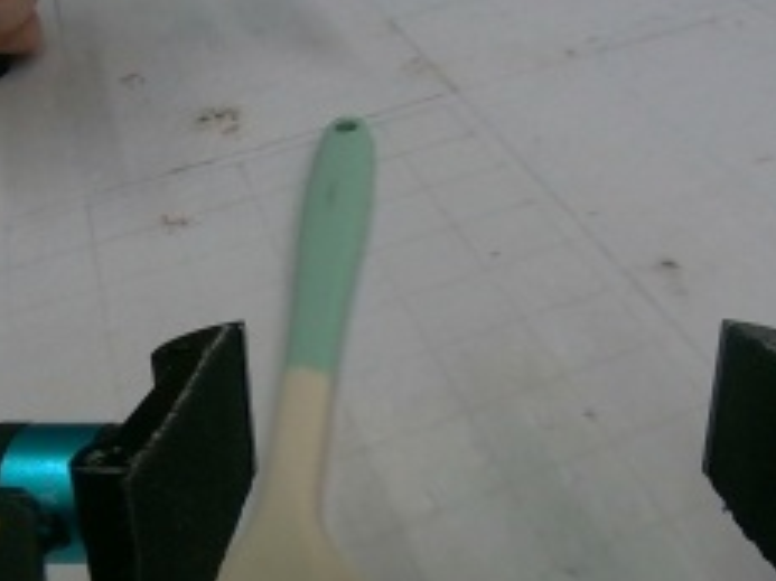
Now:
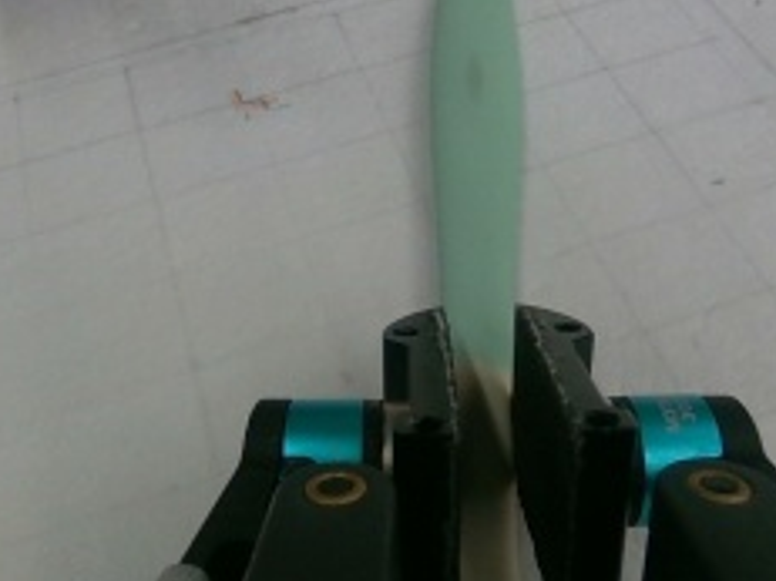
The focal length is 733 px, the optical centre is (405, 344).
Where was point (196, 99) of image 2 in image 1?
[136, 222]
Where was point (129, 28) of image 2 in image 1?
[92, 179]
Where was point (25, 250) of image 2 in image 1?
[4, 323]
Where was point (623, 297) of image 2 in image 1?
[419, 329]
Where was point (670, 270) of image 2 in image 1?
[454, 311]
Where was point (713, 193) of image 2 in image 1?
[490, 261]
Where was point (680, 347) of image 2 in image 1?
[455, 358]
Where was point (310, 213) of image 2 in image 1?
[209, 289]
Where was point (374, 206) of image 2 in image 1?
[254, 283]
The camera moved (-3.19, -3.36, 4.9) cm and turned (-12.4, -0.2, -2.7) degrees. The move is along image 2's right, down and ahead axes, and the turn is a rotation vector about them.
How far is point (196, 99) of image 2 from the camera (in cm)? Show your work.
Same point in image 1: (136, 222)
Lens distortion: small
Without the rotation = (136, 222) rotated by (12.4, 0.2, 2.7) degrees = (132, 37)
Disparity in x = 132 - 196 = -64 px
Pixels from centre = 132 - 405 = -273 px
Depth = (focal length * move right - pixels from centre * move ahead) / disparity = (733 * (-3.19) - (-273) * 4.9) / (-64) = (-2338.27 - (-1337.7)) / (-64) = -1000.57 / (-64) = 15.6 cm
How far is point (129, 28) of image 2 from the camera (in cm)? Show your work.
Same point in image 1: (92, 179)
Lens distortion: small
Without the rotation = (92, 179) rotated by (12.4, 0.2, 2.7) degrees = (83, -15)
Disparity in x = 83 - 129 = -46 px
Pixels from centre = 83 - 405 = -322 px
Depth = (focal length * move right - pixels from centre * move ahead) / disparity = (733 * (-3.19) - (-322) * 4.9) / (-46) = (-2338.27 - (-1577.8)) / (-46) = -760.47 / (-46) = 16.5 cm
